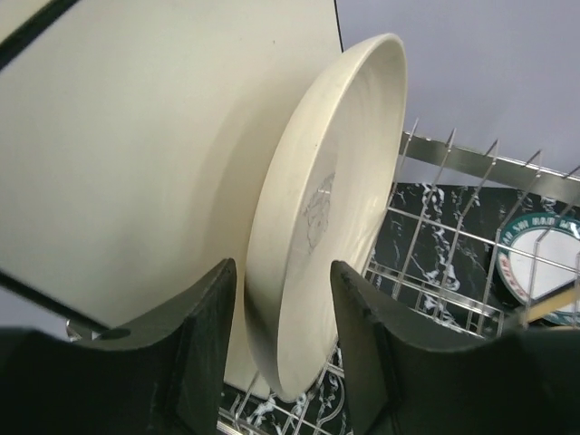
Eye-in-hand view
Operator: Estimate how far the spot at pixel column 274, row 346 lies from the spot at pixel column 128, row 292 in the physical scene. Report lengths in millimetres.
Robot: around 57 millimetres
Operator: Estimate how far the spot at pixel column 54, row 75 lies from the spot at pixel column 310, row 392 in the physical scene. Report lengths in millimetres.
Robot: around 539 millimetres
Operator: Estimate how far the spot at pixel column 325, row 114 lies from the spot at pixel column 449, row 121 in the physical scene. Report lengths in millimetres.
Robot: around 510 millimetres
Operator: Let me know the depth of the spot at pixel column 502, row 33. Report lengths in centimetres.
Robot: around 42.0 centimetres
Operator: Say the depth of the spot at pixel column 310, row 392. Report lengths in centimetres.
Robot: around 53.1 centimetres
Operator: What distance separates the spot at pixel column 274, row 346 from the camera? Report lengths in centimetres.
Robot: around 13.2 centimetres
